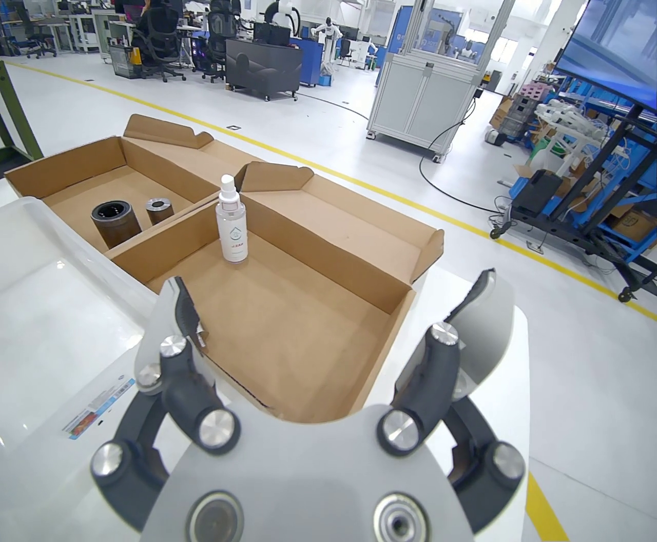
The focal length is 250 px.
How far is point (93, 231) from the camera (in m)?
0.40
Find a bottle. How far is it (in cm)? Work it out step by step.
Pixel: (232, 226)
Edge pixels: (216, 221), (246, 217)
Apparent size = sqrt((246 - 216)^2 + (221 - 217)^2) = 30 px
Actual size ≈ 4.1 cm
Depth = focal length * actual size / apparent size = 250 * 4.1 / 30 = 34.2 cm
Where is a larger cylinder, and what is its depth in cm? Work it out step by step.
Pixel: (115, 223)
Edge pixels: (98, 230), (134, 212)
Apparent size = sqrt((134 - 98)^2 + (230 - 212)^2) = 40 px
Actual size ≈ 5.4 cm
Depth = focal length * actual size / apparent size = 250 * 5.4 / 40 = 33.8 cm
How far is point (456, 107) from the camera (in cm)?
228.3
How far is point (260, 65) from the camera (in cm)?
306.3
